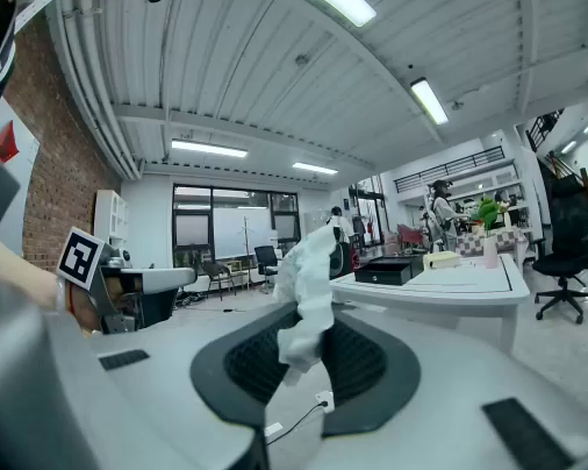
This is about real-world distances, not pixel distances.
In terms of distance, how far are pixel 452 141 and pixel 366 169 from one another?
230.9cm

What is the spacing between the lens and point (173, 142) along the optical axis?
209.7 centimetres

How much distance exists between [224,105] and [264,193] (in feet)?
10.389

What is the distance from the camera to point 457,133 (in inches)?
99.97

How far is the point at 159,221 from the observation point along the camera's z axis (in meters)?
3.547

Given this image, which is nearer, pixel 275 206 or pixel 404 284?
pixel 404 284

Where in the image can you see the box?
[389,270]

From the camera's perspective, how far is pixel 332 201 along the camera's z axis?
599.5 cm

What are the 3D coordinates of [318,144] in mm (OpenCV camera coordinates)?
(502, -1853, 3287)

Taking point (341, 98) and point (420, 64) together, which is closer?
point (420, 64)

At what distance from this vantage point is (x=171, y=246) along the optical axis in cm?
366.1

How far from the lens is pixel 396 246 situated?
685.4 centimetres

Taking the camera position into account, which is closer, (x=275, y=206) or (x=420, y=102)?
(x=420, y=102)

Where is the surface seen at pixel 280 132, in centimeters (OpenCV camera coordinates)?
(-25.8, -180.1, 276.6)

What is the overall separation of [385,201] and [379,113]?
4474 millimetres

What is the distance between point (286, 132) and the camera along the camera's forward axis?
9.101 ft

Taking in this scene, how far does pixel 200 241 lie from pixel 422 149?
19.708 ft

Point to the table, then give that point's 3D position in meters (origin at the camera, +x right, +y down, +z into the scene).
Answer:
(459, 290), at (0.521, 0.195, 0.420)

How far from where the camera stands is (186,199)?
4034 millimetres
